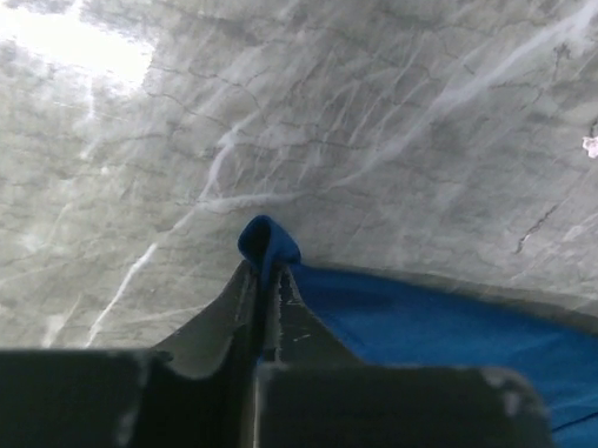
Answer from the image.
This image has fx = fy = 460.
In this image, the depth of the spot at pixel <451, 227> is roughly 156 mm.
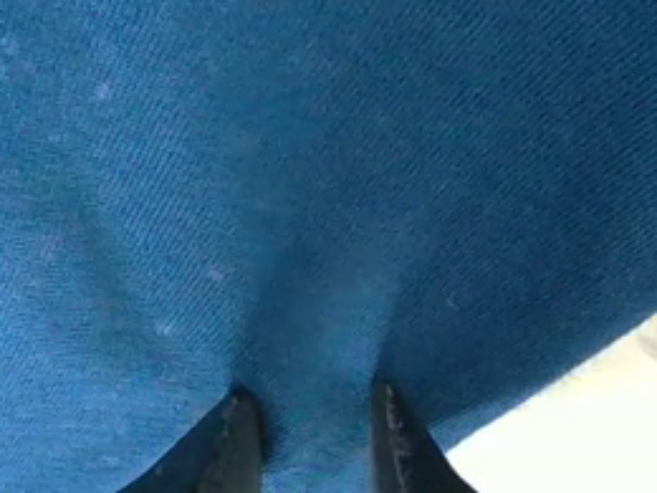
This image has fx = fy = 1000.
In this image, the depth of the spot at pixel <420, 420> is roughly 127 mm.
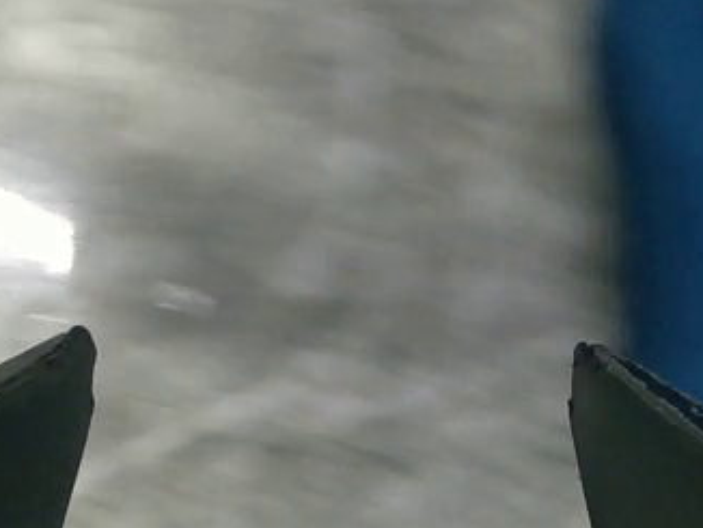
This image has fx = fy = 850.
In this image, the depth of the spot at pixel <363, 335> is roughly 198 mm.
